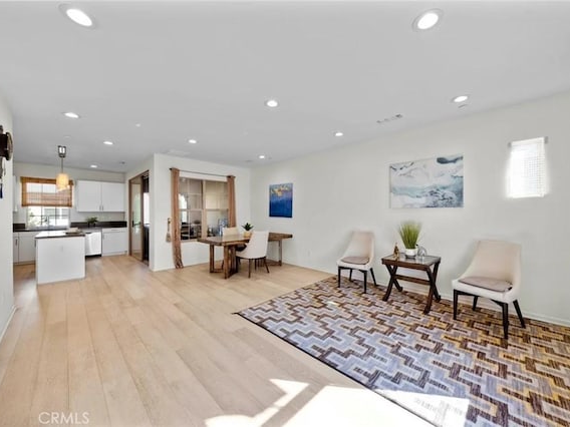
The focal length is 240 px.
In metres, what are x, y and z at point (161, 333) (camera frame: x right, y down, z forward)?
(-1.29, 1.26, 2.56)

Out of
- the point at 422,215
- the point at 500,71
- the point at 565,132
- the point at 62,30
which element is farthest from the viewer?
the point at 422,215

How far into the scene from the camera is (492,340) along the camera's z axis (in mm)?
2242

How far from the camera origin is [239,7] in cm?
145

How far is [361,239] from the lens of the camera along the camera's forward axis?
4.16m

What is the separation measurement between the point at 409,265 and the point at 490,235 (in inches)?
42.8

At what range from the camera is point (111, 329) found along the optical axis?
8.75ft

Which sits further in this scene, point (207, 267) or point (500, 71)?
point (207, 267)

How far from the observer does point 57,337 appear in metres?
2.53

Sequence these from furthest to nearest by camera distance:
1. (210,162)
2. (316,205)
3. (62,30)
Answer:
(210,162) > (316,205) > (62,30)

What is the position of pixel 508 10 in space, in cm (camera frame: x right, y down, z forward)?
(140, -127, 143)

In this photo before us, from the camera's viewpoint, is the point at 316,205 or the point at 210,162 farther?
the point at 210,162

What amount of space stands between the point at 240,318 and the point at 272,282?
1501mm

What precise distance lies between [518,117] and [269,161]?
460 cm

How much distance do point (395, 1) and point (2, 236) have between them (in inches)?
162

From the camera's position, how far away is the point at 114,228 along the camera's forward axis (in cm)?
716

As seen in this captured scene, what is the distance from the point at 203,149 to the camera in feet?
16.1

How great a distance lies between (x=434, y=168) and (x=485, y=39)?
1983 millimetres

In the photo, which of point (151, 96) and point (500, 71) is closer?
point (500, 71)

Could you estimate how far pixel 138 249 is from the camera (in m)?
7.20

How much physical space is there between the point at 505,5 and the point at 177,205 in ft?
18.3

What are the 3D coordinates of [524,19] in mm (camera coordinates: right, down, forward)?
(1579, -1277, 1492)

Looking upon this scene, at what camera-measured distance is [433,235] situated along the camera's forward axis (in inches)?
135
